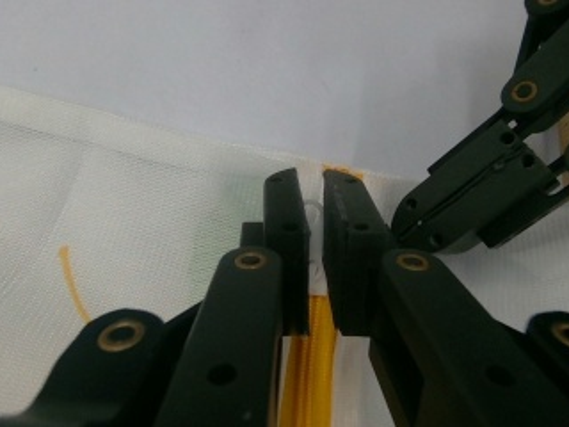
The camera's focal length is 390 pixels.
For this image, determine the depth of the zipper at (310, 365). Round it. approximately 10 centimeters
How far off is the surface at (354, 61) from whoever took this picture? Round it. approximately 14 centimeters
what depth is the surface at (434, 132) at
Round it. approximately 14 centimeters
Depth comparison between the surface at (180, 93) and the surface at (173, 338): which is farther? the surface at (180, 93)
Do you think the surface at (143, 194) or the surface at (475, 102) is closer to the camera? the surface at (143, 194)
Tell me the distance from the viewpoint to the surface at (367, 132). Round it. approximately 13 centimeters
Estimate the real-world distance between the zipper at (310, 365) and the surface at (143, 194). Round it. approximately 7 centimeters
